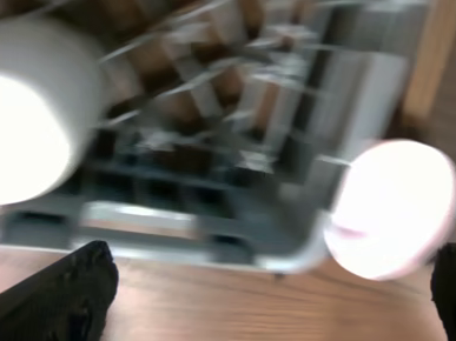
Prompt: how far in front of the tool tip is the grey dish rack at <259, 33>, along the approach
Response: 8.0 in

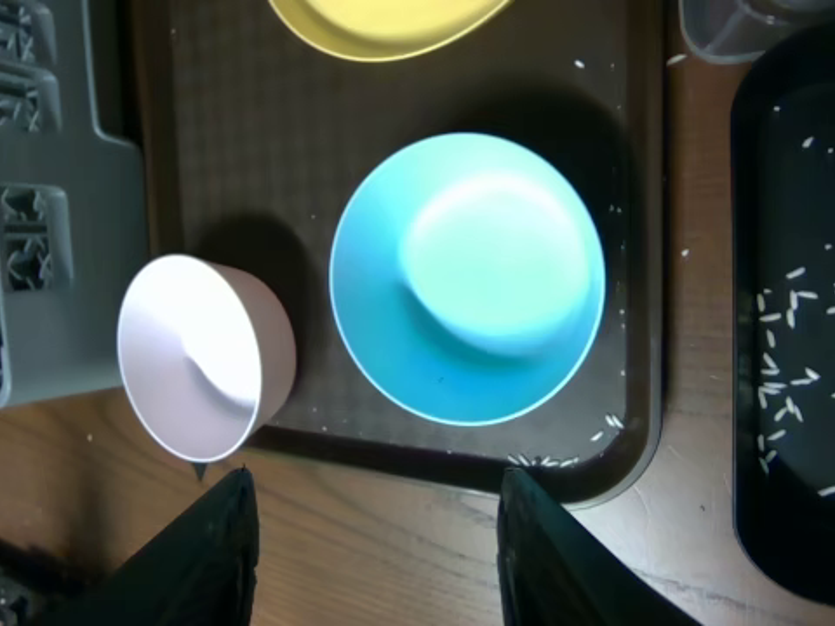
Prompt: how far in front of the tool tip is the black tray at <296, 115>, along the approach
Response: 10.3 in

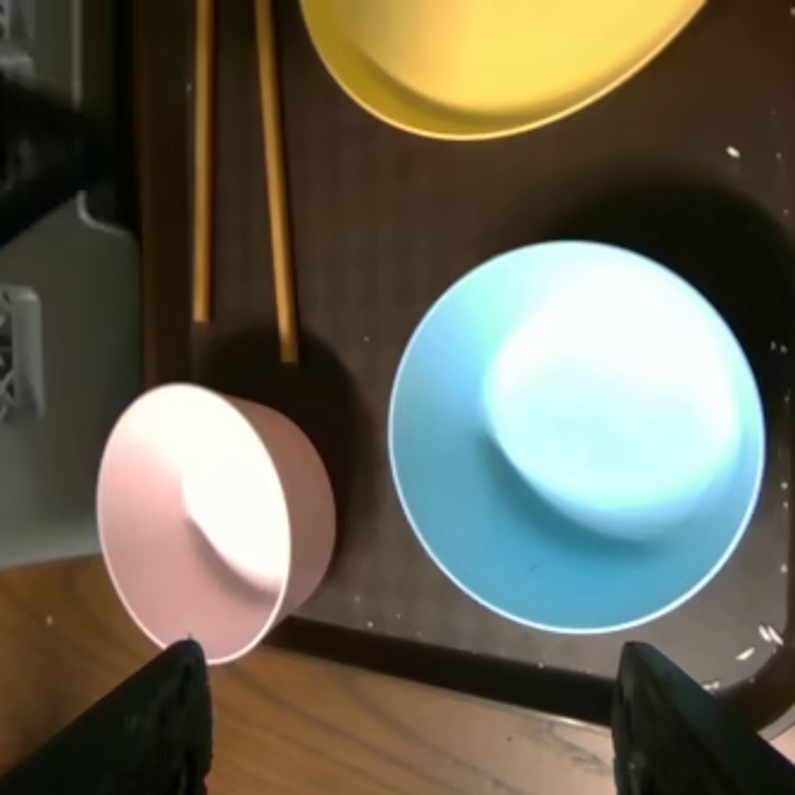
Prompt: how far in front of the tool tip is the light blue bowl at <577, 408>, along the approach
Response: 7.0 in

